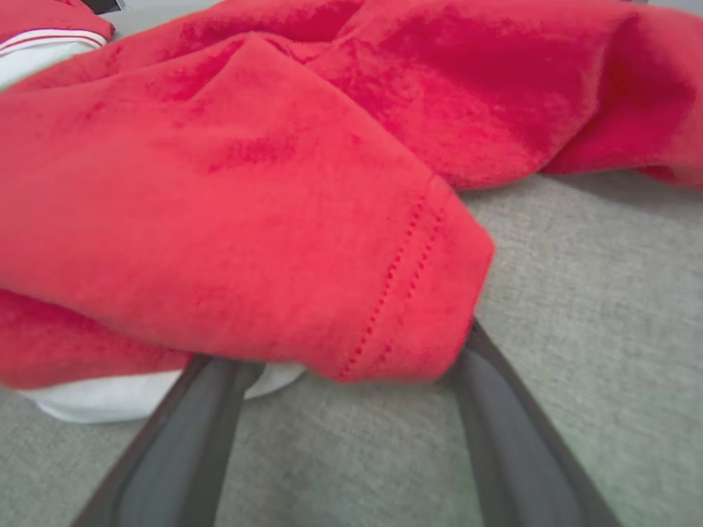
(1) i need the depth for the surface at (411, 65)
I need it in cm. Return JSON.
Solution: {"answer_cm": 11.1}
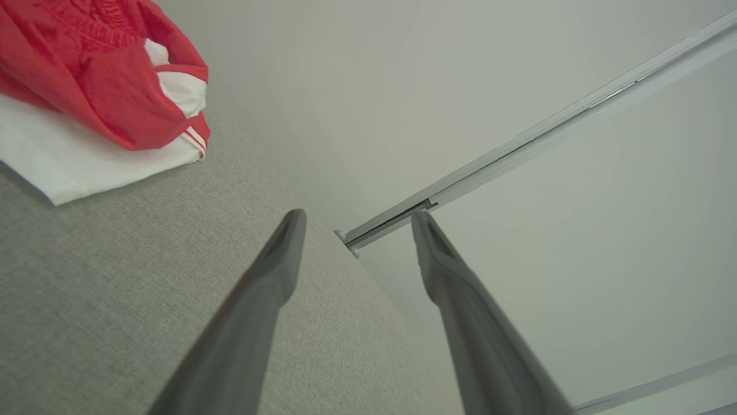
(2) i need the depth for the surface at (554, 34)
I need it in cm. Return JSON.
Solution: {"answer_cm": 57.1}
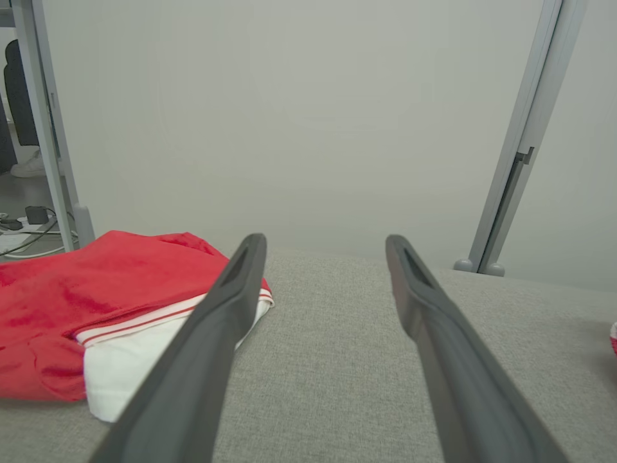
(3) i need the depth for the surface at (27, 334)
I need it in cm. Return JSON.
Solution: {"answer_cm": 26.1}
